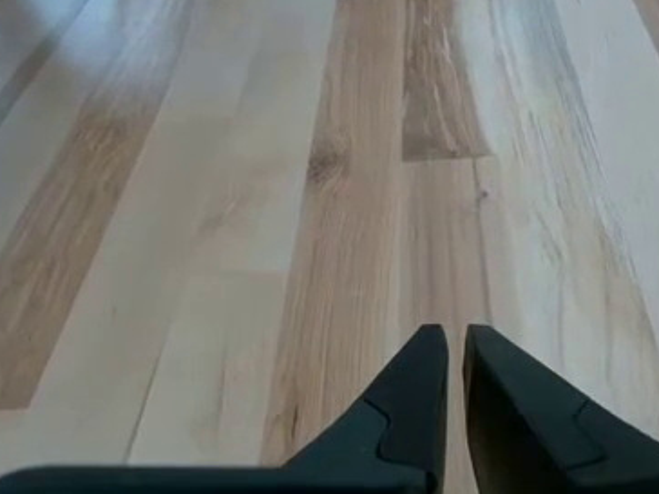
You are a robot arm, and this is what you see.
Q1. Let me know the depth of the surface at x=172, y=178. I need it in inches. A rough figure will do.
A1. It's 12 in away.

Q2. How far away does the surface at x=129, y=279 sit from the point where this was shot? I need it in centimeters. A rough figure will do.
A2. It's about 25 cm away.

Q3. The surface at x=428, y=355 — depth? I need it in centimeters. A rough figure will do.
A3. 9 cm or so.

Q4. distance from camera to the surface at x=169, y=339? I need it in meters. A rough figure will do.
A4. I'd say 0.23 m.

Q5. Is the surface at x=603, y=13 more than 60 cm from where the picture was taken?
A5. no

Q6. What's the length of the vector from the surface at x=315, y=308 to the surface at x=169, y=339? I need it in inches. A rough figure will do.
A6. Just about 2 in.

